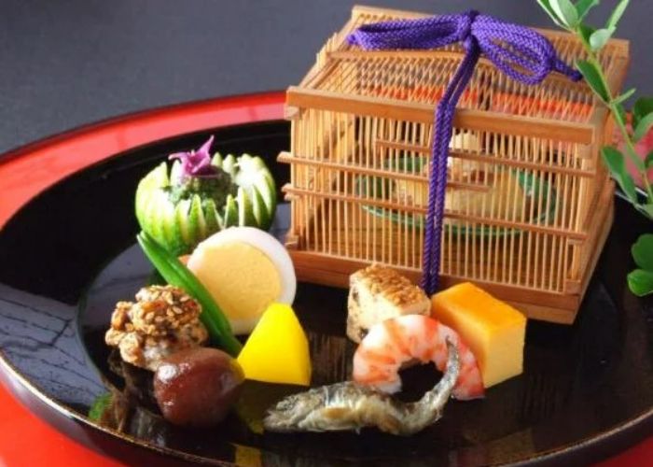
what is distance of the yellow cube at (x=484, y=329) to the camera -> 59.4 centimeters from the camera.
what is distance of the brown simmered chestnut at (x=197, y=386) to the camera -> 56.8 centimeters from the camera.
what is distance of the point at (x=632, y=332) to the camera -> 62.8 centimeters from the camera.
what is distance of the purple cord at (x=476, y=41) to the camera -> 62.9 centimeters from the camera.
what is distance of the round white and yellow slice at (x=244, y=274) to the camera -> 63.1 centimeters from the camera.
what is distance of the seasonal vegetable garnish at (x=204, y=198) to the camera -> 66.9 centimeters from the camera.
